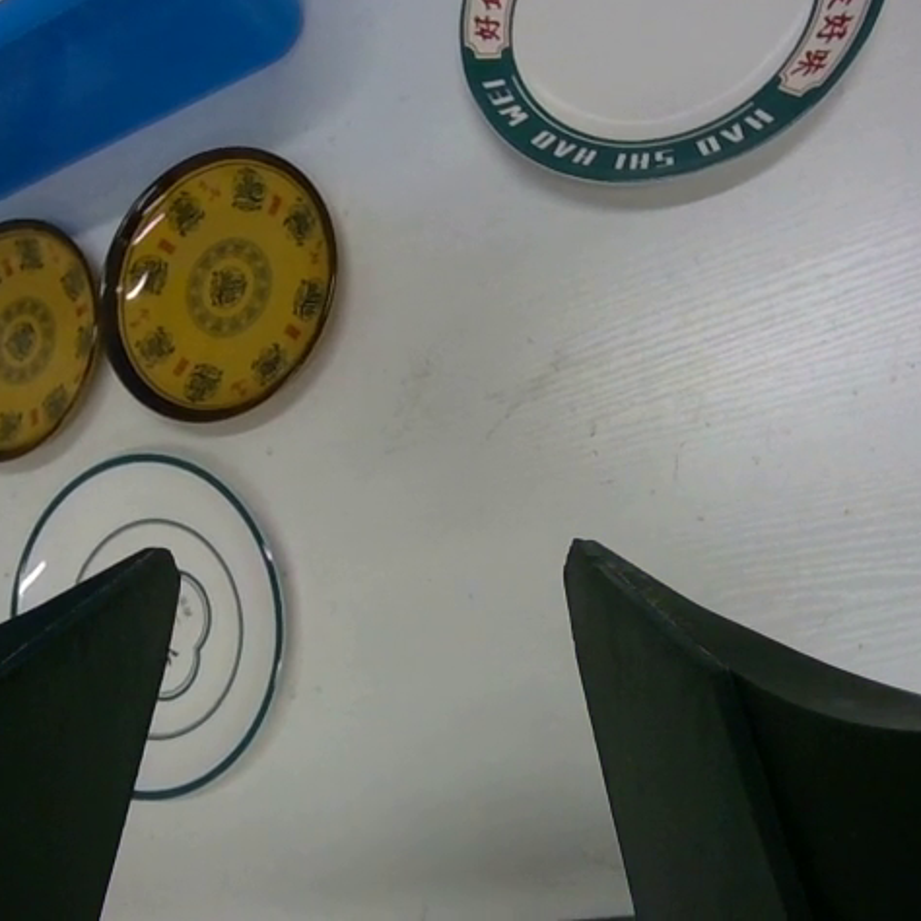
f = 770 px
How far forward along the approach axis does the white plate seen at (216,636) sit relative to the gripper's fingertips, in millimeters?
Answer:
108 millimeters.
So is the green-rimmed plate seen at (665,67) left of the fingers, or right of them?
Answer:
Right.
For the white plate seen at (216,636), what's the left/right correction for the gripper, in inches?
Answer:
3.5 inches to the left.
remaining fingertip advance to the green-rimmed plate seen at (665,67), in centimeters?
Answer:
27.9 centimeters.
